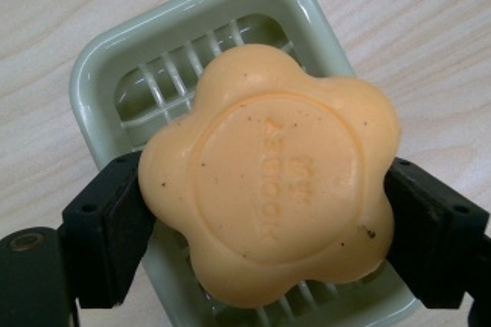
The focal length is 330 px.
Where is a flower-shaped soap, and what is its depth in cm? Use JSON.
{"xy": [263, 168], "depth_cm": 7.4}
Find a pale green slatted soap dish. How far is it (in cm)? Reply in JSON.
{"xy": [140, 64], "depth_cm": 11.4}
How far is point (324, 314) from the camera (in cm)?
10.5
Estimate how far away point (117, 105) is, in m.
0.120
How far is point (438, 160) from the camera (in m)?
0.133
